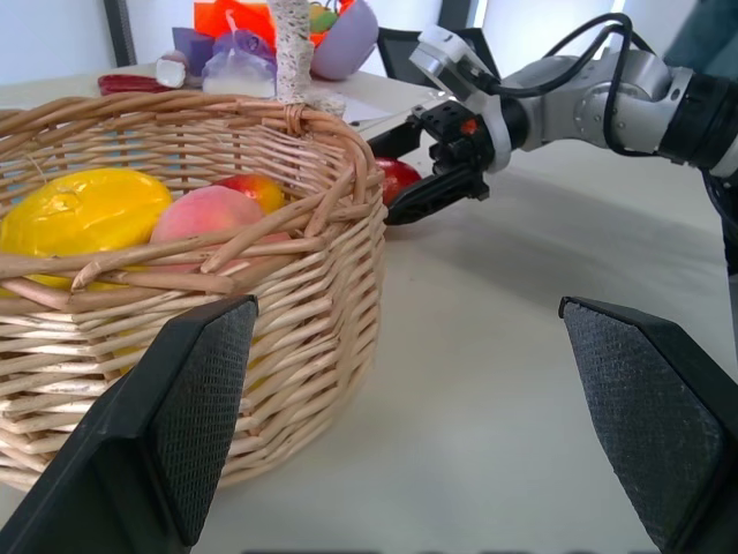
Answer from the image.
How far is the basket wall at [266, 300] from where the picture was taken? 14.4 centimeters
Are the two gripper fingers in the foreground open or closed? Open
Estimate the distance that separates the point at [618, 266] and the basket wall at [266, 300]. 30.2 centimeters
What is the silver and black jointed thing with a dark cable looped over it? It is a robot arm with a black gripper on its end.
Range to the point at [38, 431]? 14.4 centimeters
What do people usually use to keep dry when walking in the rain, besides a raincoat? An umbrella
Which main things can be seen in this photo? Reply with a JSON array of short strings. ["wicker basket", "yellow fruit", "pink peach-like fruit", "robot arm", "red round object", "black gripper fingers", "table"]
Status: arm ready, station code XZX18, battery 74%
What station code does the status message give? The station code is XZX18.
